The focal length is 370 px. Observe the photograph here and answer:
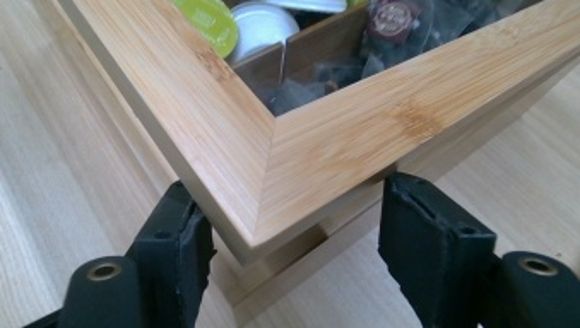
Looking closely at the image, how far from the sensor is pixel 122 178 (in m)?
0.203

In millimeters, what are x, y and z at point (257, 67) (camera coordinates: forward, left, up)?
(161, 14, 42)

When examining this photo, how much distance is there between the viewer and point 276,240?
0.075m

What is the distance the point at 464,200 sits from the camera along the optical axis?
0.221m

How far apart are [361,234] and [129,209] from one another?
12.5 cm

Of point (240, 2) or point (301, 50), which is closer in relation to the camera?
point (301, 50)

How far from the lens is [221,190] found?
2.98 inches

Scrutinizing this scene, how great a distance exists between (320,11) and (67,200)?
0.557 ft

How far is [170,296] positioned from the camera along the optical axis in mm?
69

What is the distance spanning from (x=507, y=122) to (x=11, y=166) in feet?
0.957

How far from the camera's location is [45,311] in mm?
166

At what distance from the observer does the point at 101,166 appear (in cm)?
20.5

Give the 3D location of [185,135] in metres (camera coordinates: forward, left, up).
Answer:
(0.081, 0.023, 0.006)

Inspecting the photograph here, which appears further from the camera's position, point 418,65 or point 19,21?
point 19,21

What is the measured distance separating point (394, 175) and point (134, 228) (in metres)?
0.147

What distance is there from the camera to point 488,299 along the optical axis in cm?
7.2

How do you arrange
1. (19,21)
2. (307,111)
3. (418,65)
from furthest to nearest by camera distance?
1. (19,21)
2. (418,65)
3. (307,111)
